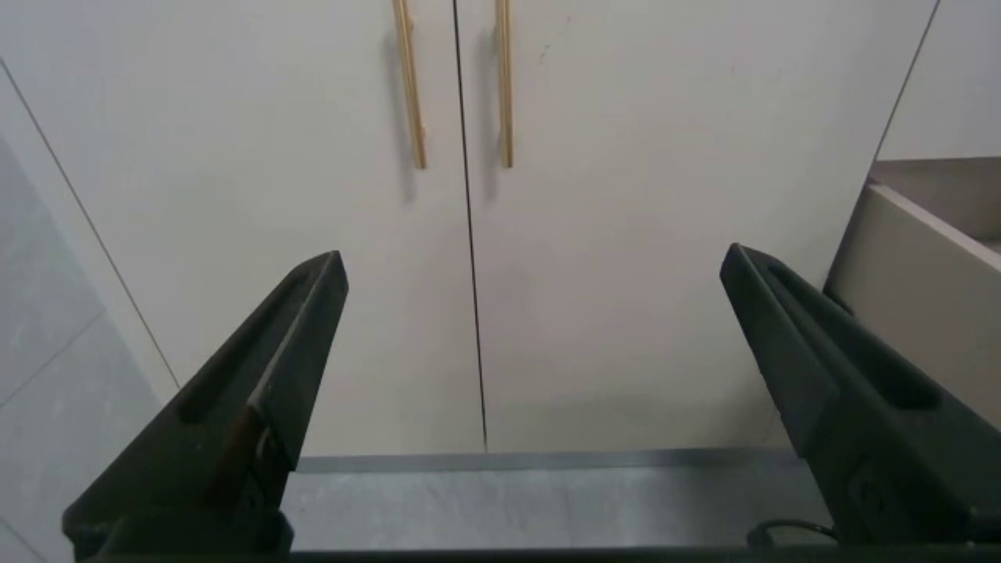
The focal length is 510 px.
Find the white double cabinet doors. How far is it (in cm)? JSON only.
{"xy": [626, 233], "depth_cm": 51.2}
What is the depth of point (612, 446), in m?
0.702
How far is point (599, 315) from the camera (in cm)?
57.1
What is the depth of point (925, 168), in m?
0.520
